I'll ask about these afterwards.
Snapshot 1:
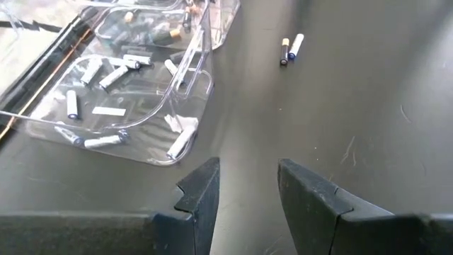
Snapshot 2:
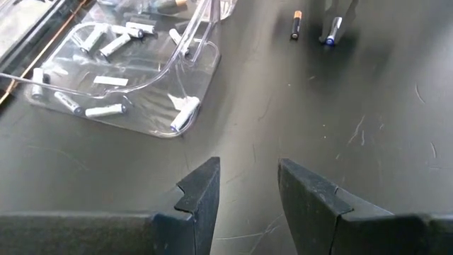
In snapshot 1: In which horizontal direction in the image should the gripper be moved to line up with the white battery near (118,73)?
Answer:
Left
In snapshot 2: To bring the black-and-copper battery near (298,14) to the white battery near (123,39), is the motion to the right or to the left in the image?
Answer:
Left
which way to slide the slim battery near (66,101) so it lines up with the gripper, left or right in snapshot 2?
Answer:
Right
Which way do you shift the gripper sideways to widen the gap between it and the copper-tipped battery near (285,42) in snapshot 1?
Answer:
Left
